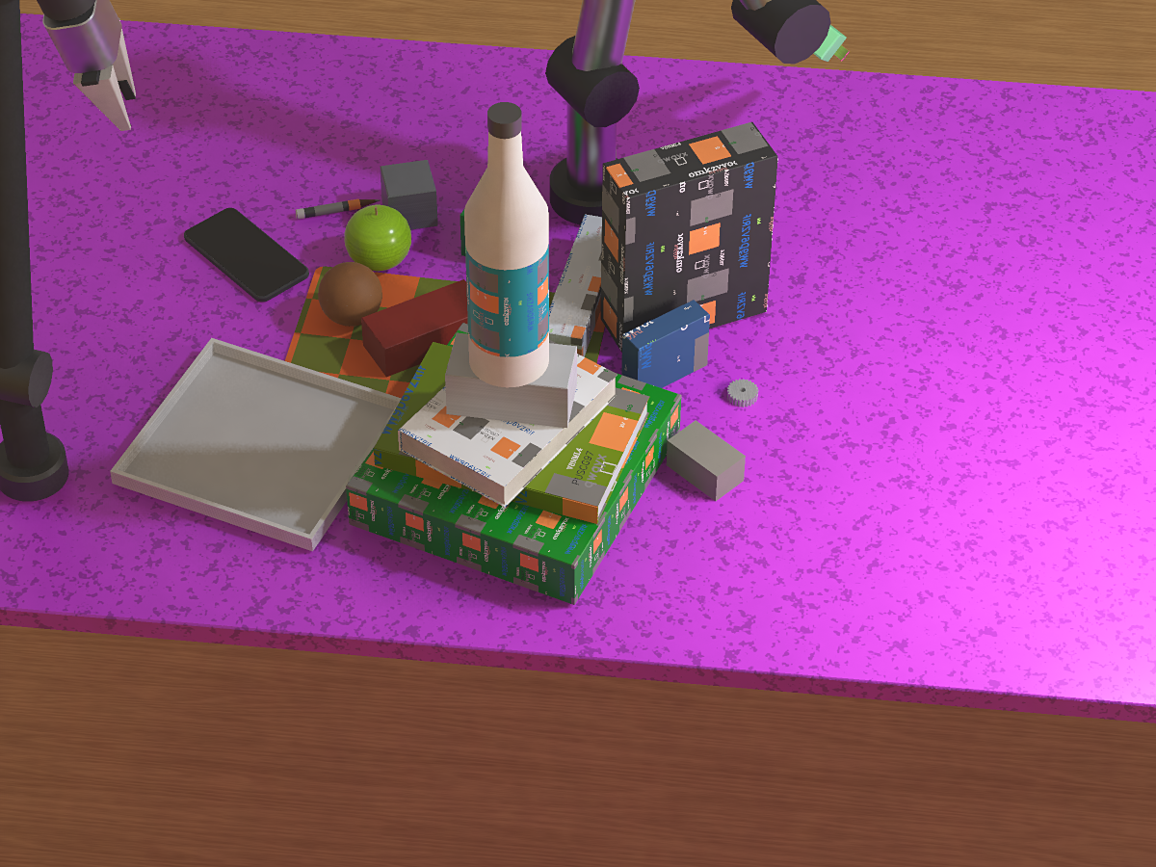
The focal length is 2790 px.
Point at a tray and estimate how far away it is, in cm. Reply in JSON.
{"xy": [256, 443], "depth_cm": 279.2}
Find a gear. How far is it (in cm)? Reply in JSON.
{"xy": [742, 393], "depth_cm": 283.9}
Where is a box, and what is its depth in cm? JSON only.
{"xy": [579, 289], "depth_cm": 290.0}
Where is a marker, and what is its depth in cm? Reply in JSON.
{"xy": [332, 208], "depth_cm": 303.4}
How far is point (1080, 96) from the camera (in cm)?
318.7
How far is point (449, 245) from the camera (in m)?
3.007
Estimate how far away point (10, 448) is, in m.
2.712
